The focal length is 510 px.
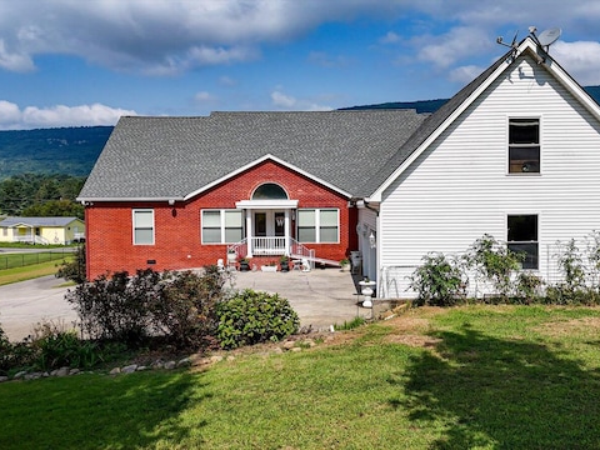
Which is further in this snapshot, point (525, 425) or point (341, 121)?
point (341, 121)

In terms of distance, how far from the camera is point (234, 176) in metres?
24.2

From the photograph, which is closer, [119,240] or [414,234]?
[414,234]

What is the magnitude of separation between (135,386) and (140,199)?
55.9 feet

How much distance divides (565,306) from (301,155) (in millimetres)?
16528

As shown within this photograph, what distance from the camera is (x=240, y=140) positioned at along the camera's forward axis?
2784 centimetres

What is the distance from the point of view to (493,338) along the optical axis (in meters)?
9.75

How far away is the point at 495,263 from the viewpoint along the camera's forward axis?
13553 mm

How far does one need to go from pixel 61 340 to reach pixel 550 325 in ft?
32.3

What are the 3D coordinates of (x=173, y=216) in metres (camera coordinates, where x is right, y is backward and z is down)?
(-5.96, -24.09, -0.38)

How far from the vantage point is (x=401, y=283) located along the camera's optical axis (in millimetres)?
14585

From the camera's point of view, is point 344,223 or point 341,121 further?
point 341,121

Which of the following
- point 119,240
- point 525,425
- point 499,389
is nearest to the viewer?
point 525,425

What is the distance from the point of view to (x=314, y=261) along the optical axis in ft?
78.4

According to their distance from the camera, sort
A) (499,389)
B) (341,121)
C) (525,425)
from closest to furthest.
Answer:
1. (525,425)
2. (499,389)
3. (341,121)

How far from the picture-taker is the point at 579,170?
14.4 meters

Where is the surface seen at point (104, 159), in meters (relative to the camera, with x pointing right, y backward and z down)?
(-9.85, -25.91, -3.31)

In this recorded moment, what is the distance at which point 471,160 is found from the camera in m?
14.5

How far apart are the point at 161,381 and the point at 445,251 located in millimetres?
9188

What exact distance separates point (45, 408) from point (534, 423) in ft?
20.8

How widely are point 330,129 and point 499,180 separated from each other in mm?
15392

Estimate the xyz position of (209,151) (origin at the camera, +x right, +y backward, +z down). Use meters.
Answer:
(-4.77, -27.01, -3.85)

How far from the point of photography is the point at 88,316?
10.4 m
